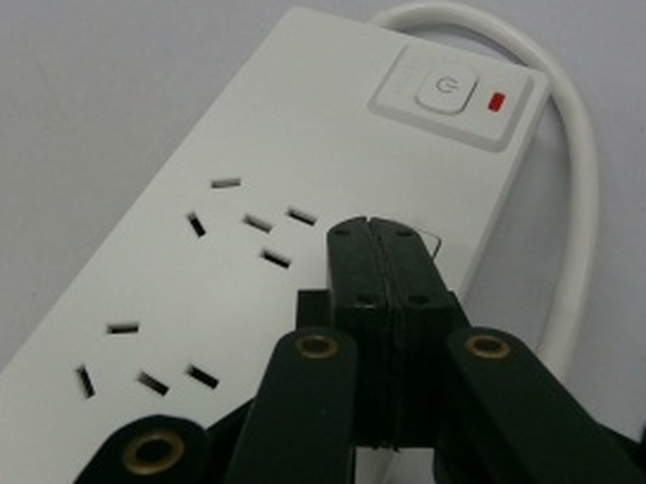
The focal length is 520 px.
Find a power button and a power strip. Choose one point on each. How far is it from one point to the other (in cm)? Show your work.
Power button: at (442, 96), depth ≈ 14.0 cm
Power strip: at (370, 122), depth ≈ 14.2 cm
Gap in the image plane ≈ 2.0 cm
Depth gap = 14.2 − 14.0 = 0.2 cm
Distance = √(gap in the image plane² + depth gap²) = √(2.0² + 0.2²) = 2.0 cm
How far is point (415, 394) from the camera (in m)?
0.077
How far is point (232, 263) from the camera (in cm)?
12.4
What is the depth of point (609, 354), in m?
0.129
